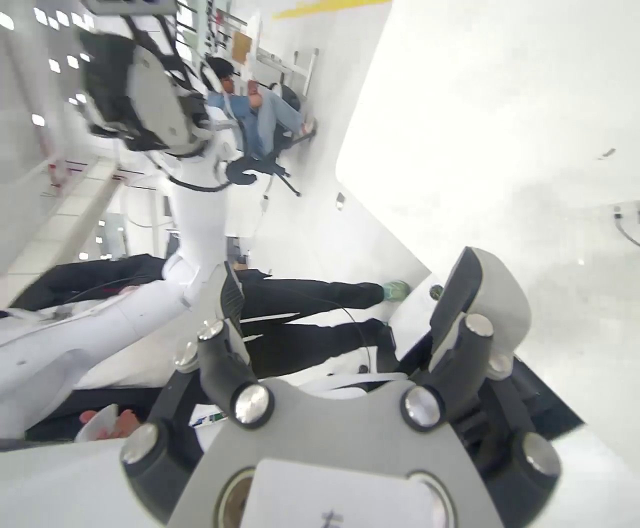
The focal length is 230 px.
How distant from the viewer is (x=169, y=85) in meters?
0.154

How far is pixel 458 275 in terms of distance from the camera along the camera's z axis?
91 mm

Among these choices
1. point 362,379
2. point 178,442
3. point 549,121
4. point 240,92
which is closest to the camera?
point 178,442

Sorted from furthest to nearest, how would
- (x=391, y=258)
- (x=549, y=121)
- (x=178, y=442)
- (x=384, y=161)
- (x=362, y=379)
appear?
(x=391, y=258)
(x=362, y=379)
(x=384, y=161)
(x=549, y=121)
(x=178, y=442)

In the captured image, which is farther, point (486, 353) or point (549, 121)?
point (549, 121)

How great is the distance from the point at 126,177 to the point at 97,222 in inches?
48.25

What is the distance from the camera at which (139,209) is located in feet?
17.468

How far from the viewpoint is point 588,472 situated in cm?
41.2

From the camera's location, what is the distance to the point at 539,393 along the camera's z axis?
45.7 cm

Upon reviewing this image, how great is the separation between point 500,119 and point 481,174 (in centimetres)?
6.8

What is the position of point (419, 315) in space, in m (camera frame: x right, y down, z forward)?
(0.269, 0.231, 0.745)

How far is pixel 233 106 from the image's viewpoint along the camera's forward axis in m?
1.885

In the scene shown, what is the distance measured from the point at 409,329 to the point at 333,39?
8.338ft

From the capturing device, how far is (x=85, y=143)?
16.570 ft

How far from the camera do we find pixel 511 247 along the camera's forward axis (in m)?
0.266

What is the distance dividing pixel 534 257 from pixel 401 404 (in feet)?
0.913

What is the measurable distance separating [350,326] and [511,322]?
3.658ft

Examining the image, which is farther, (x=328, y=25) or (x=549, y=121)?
(x=328, y=25)

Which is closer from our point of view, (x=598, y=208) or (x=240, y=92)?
(x=598, y=208)

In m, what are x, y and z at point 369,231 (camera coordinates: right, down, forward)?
(0.211, -0.109, 1.549)

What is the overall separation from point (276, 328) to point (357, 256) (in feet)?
2.967

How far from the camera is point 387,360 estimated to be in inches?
33.71

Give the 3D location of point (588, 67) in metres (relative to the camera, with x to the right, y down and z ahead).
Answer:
(0.245, -0.176, 0.217)
